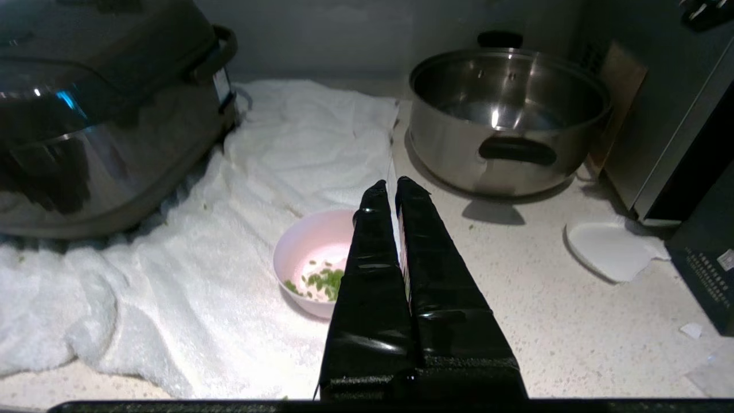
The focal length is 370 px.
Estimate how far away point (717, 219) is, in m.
0.35
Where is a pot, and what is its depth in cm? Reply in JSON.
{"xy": [513, 108], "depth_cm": 56.6}
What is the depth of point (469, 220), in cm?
45.0
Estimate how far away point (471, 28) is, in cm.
62.0
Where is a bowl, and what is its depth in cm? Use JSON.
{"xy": [312, 248], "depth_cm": 39.8}
